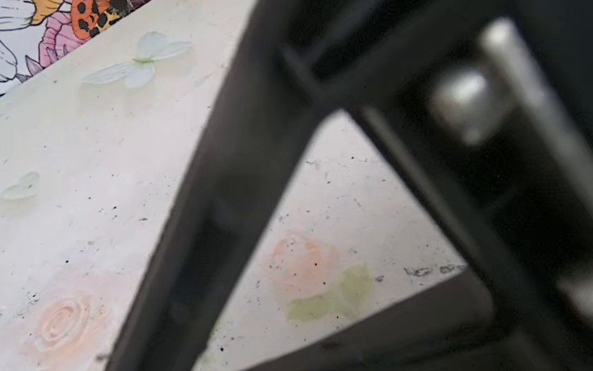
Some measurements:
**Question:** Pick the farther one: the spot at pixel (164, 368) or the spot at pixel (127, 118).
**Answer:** Comparing the spot at pixel (164, 368) with the spot at pixel (127, 118), the object at greater depth is the spot at pixel (127, 118).

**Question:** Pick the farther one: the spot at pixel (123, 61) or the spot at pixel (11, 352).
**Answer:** Comparing the spot at pixel (123, 61) with the spot at pixel (11, 352), the object at greater depth is the spot at pixel (123, 61).

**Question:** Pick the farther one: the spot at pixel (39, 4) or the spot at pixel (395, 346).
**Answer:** Comparing the spot at pixel (39, 4) with the spot at pixel (395, 346), the object at greater depth is the spot at pixel (39, 4).

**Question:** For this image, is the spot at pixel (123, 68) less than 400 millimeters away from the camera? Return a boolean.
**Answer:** False

